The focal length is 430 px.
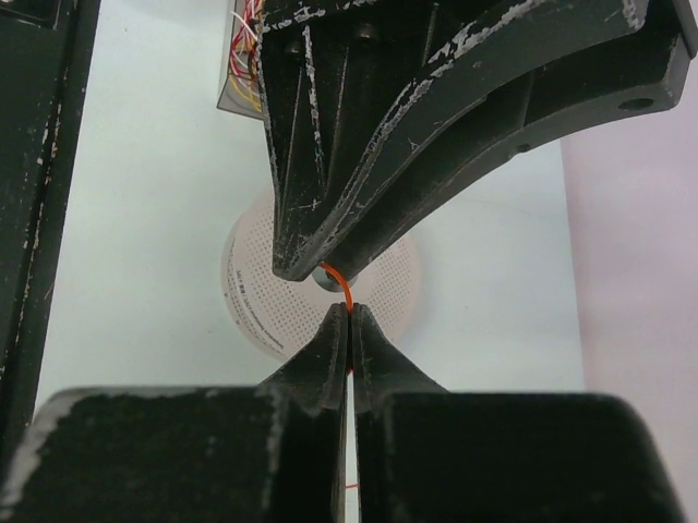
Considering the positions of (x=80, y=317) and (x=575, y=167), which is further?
(x=575, y=167)

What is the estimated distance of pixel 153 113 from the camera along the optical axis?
431mm

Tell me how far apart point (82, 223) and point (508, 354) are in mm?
535

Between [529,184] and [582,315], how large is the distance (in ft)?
0.749

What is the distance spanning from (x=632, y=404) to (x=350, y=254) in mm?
639

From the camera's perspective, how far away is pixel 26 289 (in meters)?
0.356

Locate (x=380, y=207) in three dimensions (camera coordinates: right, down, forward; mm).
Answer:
(9, -19, 142)

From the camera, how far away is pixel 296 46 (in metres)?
0.131

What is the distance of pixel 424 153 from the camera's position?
130 millimetres

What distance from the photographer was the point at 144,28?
44.2 cm

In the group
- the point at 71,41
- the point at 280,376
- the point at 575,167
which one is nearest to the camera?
the point at 280,376

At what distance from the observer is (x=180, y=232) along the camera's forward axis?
422 millimetres

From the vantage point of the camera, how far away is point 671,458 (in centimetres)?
55.9

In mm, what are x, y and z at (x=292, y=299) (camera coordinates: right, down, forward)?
(-57, 32, 396)

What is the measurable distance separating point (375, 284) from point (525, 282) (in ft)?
1.005

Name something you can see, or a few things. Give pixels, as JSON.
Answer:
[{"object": "thin orange cable", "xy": [346, 290]}]

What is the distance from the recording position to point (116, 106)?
416mm

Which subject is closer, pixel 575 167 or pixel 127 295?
pixel 127 295
